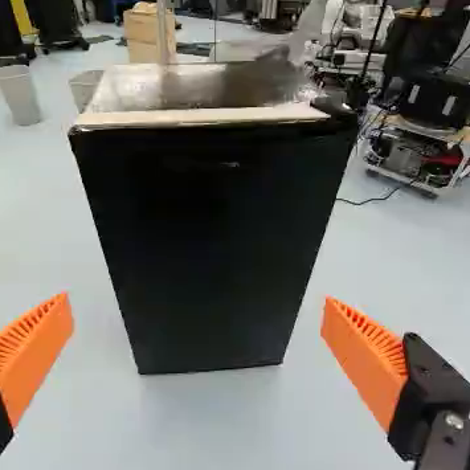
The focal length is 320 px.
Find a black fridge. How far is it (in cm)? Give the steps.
Location: (215, 252)
Edges: (97, 233), (338, 188)
Apparent size = √((338 − 97)² + (233 − 188)²) = 245 px
Actual size ≈ 46.6 cm
Distance from the camera = focal length × actual size ÷ apparent size = 320 × 46.6 ÷ 245 = 60.9 cm
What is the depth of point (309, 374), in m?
1.00
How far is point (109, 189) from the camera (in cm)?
55.7
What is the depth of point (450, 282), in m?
1.29
